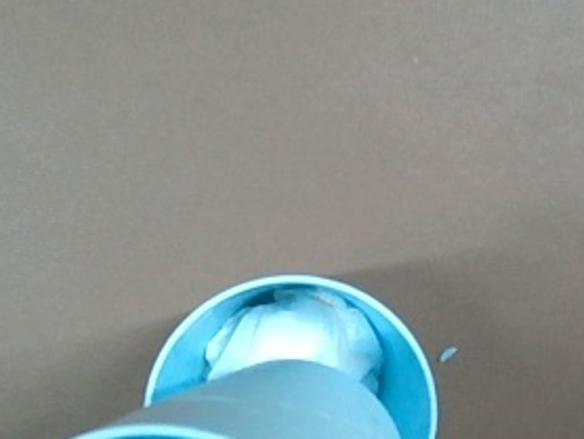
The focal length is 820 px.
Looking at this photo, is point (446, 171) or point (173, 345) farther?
point (446, 171)

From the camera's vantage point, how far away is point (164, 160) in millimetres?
295

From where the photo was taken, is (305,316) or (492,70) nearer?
(305,316)

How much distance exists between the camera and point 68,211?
297 mm

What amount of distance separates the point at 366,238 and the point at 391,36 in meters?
0.071

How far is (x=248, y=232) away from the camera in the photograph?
0.295 meters

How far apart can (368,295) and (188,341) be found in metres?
0.070

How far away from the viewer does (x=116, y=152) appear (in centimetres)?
29.6

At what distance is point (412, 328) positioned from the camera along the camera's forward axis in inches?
11.53

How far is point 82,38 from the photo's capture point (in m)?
0.296

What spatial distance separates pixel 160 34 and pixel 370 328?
123 millimetres

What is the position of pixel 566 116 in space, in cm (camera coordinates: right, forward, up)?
(10.0, 29.1, 3.8)

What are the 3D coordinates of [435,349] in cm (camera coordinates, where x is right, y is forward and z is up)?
(5.3, 29.3, -4.8)

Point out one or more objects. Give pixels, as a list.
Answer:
- cup-like blue ring [311,353]

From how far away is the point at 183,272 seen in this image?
0.296 m

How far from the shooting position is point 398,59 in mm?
292

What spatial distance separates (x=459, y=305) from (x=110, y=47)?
5.88 inches
